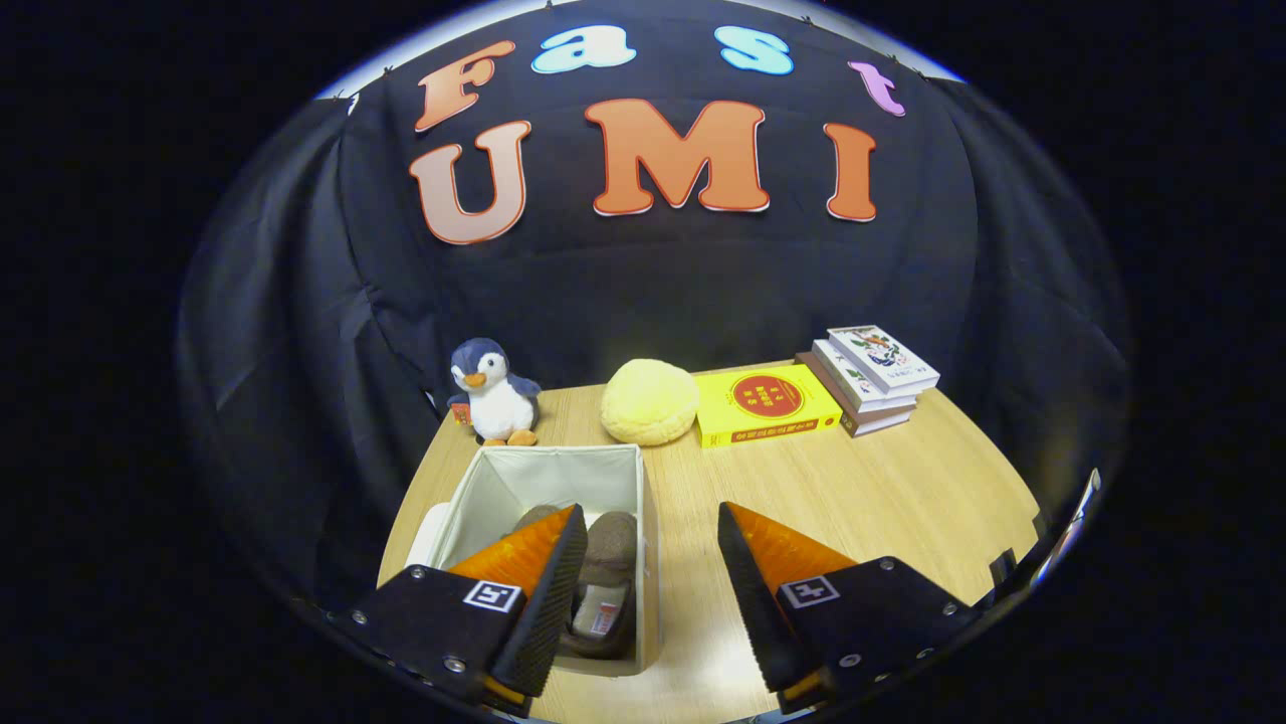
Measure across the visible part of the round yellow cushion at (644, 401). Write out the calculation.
True size ~ 15.1 cm
Edges: (602, 394), (696, 411)
Apparent size = sqrt((696 - 602)**2 + (411 - 394)**2) = 96 px
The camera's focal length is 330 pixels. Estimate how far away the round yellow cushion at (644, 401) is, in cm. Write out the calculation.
Depth = focal length * true size / apparent size = 330 * 15.1 / 96 = 51.9 cm
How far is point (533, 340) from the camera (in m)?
0.750
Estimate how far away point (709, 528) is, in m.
0.387
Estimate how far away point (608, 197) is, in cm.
54.9
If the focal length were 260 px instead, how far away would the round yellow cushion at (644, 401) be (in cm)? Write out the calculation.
Depth = focal length * true size / apparent size = 260 * 15.1 / 96 = 40.9 cm
